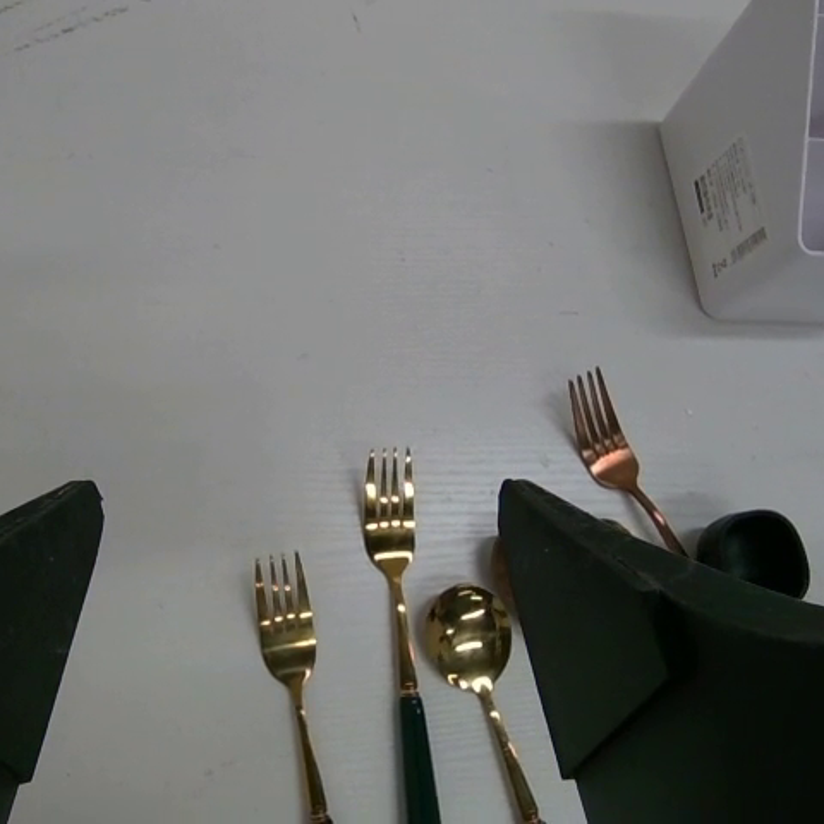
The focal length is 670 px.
Moving straight along its axis, the tool tip reaches the level of the organizer at pixel (764, 136) after 235 millimeters.
The gripper's remaining advance to be level with the gold fork at pixel (611, 462) is 113 millimeters.
The side of the gripper that the organizer at pixel (764, 136) is on is the right.
